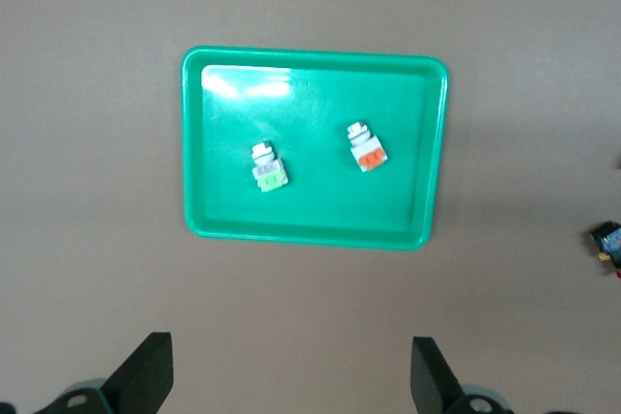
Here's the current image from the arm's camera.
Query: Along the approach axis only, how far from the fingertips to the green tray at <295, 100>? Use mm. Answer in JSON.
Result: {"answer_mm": 391}
